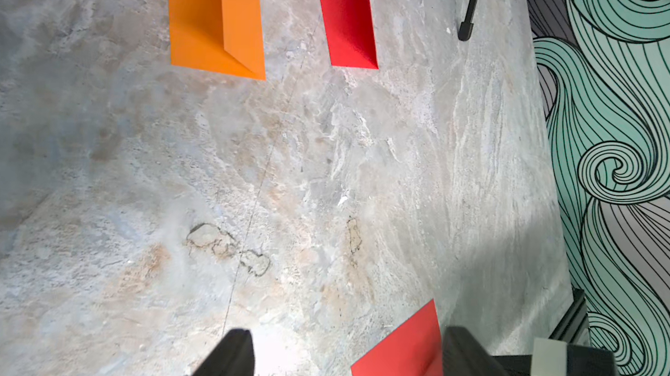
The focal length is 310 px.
[request] Would the orange paper @ (216, 41) appear on the right or left if this photo were shown mirrored?
[reply] right
[request] In a selfie-style mirrored version of this photo, is the orange paper @ (216, 41) on the left side?
[reply] no
